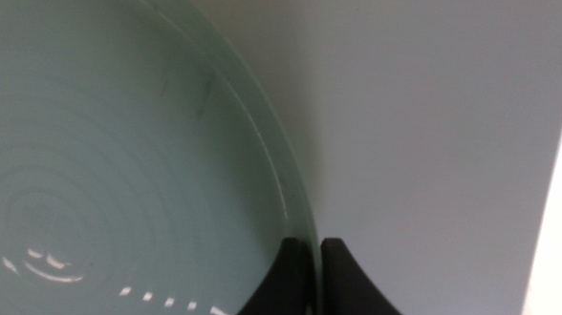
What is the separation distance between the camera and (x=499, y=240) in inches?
4.86

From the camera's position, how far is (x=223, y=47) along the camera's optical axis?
0.391 feet

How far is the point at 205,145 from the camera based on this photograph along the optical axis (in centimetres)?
12.4

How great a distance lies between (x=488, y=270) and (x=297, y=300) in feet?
0.234

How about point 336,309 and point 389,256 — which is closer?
point 336,309

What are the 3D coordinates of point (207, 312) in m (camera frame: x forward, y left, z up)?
(0.139, 0.023, -0.050)

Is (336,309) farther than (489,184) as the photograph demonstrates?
No

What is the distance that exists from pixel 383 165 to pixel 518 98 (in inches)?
1.50

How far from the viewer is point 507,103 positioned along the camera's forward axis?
0.113 m

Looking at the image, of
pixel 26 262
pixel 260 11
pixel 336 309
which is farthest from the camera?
pixel 26 262

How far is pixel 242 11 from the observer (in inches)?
4.54

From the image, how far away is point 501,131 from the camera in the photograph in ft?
0.377

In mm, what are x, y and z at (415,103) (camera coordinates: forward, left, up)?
(116, -36, 15)

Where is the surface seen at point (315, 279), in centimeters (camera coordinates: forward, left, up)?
(11.6, -0.9, -3.3)

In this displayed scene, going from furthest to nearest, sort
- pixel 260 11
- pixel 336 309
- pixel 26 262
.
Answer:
pixel 26 262, pixel 260 11, pixel 336 309

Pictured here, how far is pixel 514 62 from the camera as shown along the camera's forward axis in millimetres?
110

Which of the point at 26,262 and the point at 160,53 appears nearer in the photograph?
the point at 160,53

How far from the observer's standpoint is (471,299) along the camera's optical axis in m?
0.130

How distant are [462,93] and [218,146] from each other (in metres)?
0.068

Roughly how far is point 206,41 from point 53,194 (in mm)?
68

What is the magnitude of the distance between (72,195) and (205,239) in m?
0.044

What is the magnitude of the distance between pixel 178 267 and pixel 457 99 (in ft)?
0.314

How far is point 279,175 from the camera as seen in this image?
0.126 meters
